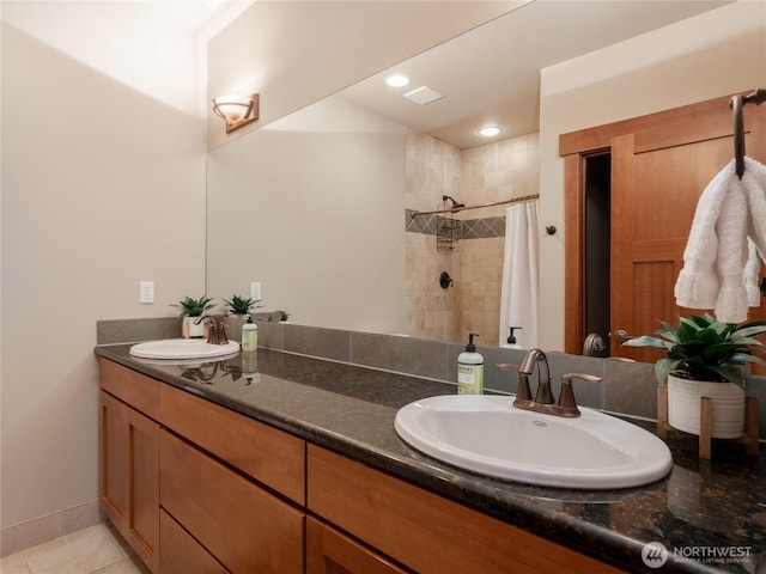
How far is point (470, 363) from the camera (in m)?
1.14
